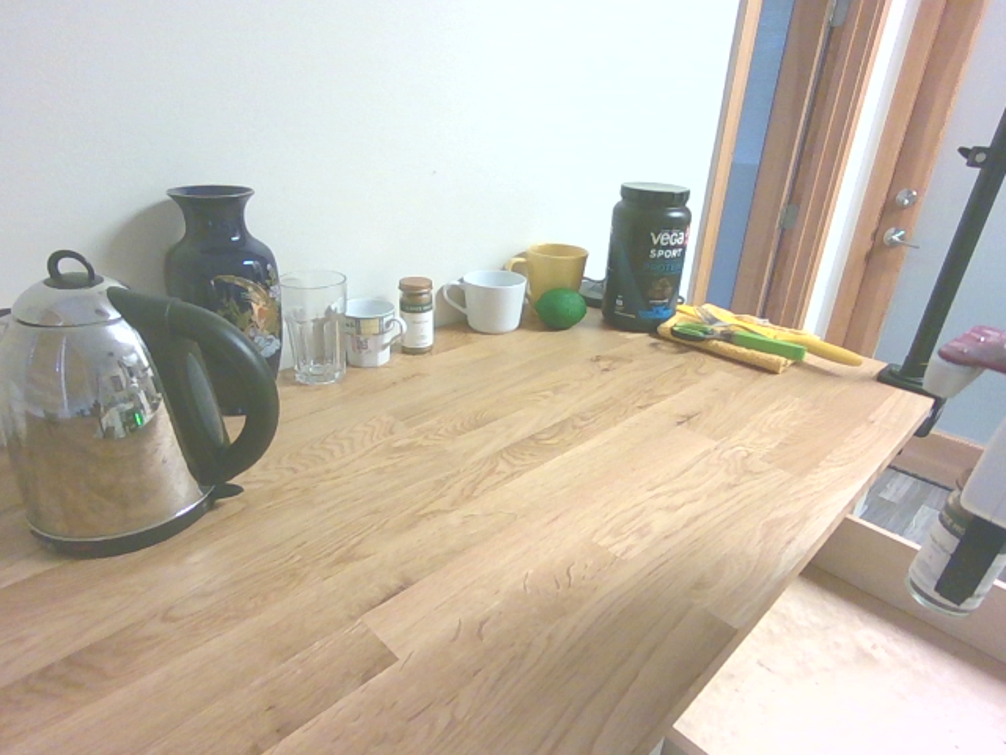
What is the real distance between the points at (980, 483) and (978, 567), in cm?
11.1
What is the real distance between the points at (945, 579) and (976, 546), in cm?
3.9
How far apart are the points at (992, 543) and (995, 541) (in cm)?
0.2
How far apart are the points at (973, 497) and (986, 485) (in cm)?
1.1
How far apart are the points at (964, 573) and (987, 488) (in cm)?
11.9
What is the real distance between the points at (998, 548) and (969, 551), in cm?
1.9
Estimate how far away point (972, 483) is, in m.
0.354
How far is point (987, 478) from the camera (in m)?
0.348
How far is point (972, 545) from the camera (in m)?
0.418
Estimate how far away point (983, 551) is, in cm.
41.4
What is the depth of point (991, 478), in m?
0.347
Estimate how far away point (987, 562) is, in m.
0.415
